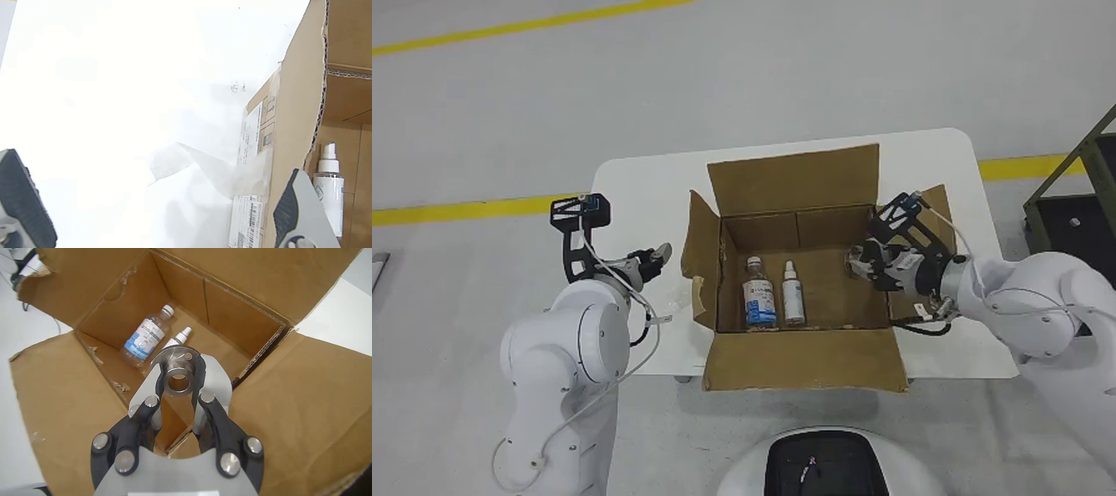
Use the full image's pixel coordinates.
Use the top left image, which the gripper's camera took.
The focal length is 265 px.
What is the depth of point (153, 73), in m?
0.433
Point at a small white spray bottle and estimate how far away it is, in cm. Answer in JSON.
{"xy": [330, 186], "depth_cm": 36.4}
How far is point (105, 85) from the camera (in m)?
0.436
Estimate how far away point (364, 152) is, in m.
0.396
